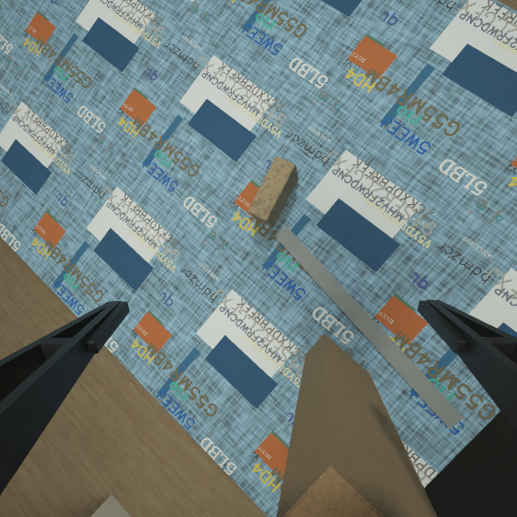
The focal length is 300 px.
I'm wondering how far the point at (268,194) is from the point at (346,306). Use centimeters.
13.2 cm
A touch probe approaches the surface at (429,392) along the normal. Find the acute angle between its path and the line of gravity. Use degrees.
0°
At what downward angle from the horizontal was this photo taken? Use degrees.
78°
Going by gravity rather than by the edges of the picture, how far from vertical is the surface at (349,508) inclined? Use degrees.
90°
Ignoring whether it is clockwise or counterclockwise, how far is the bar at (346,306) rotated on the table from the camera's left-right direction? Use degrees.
48°
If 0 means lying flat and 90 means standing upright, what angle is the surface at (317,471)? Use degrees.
90°
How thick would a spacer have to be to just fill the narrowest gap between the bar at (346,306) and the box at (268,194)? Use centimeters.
0.7 cm
